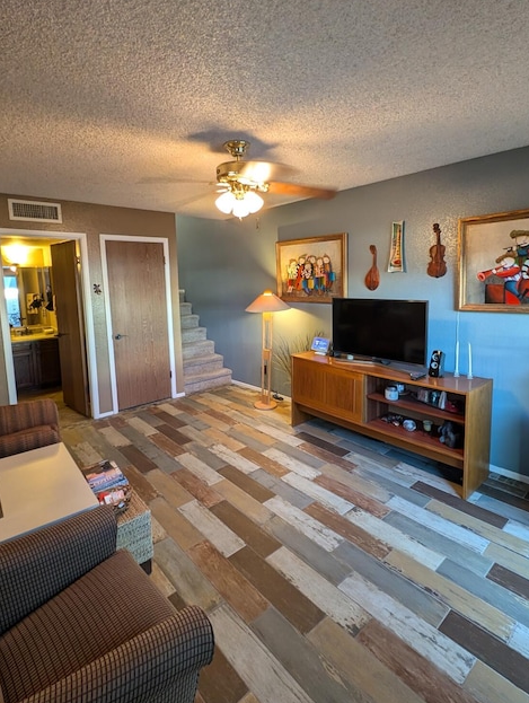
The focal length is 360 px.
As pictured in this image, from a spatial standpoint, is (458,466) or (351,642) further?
(458,466)

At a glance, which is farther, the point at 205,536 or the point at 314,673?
the point at 205,536

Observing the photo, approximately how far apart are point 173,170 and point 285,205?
1766 millimetres

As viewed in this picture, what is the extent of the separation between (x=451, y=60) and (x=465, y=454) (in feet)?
7.68

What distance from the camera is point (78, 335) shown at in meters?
4.24

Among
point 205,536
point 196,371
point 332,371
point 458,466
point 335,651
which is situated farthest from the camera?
point 196,371

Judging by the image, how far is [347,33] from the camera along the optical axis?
1210 millimetres

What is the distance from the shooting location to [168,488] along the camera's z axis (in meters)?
2.78

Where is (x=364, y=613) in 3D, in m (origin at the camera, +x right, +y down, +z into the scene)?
(0.46, 1.20, 1.79)

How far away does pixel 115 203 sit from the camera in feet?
12.8

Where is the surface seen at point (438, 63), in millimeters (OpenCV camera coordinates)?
(729, -1217, 1399)

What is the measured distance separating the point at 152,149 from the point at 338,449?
2.84 m

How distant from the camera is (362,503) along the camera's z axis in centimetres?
256

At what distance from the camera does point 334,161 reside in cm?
263

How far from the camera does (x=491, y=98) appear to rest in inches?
67.1

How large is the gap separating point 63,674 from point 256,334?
4055 millimetres

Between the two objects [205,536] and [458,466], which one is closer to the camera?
[205,536]

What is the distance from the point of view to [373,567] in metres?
2.05

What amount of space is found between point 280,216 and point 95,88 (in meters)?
2.93

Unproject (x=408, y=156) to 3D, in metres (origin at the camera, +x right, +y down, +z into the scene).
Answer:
(1.07, -1.47, 2.54)

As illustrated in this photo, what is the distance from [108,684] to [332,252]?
355cm

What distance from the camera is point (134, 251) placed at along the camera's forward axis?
14.0 ft

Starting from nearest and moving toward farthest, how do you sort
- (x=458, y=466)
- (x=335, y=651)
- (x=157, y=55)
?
(x=157, y=55) < (x=335, y=651) < (x=458, y=466)
